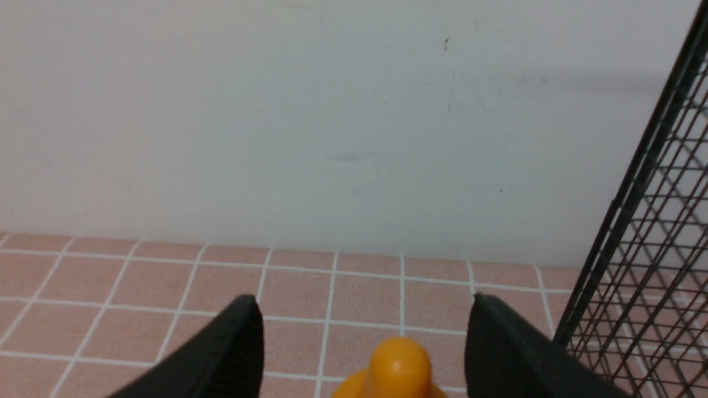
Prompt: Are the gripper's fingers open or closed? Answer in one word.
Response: Open

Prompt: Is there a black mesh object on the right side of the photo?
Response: Yes, there is.

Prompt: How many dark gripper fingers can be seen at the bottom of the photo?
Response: There are two dark gripper fingers.

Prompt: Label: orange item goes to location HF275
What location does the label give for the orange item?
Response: The label gives location HF275 for the orange item.

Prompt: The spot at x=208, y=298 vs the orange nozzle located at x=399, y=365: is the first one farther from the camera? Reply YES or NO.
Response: YES

